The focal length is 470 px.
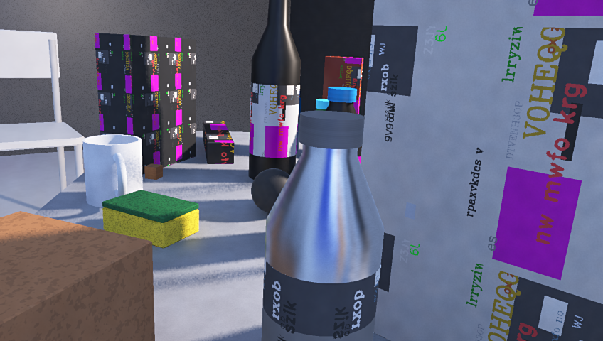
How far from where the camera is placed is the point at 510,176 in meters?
0.270

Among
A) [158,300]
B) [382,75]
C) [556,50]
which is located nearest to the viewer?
[556,50]

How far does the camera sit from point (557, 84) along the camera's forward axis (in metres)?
0.247

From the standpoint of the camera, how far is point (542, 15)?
0.807ft

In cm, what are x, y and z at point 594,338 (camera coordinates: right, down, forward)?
(15.9, 9.1, 25.4)

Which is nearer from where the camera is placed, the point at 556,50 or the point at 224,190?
the point at 556,50

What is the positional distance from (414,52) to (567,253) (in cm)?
14.6

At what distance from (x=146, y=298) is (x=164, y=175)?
0.491m

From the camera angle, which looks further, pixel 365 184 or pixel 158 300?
pixel 158 300

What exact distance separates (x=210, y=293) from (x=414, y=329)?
0.170 m

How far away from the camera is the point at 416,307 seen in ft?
1.065

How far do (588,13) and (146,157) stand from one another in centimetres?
63.8

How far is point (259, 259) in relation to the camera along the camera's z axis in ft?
1.523

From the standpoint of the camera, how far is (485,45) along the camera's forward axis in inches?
10.52

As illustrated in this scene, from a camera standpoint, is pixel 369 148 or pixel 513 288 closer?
pixel 513 288

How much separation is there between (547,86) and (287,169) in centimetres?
51.1

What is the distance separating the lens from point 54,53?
79.89 inches

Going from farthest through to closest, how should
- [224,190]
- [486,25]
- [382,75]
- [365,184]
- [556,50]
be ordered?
[224,190]
[382,75]
[486,25]
[556,50]
[365,184]

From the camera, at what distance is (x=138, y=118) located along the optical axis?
70.8 cm

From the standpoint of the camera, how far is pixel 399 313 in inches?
13.18

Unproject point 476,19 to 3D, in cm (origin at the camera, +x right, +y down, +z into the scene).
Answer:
(10.0, -8.6, 26.8)

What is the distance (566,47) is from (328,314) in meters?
0.181

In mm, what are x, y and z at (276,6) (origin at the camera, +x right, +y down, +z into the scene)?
(-36, -241, 686)
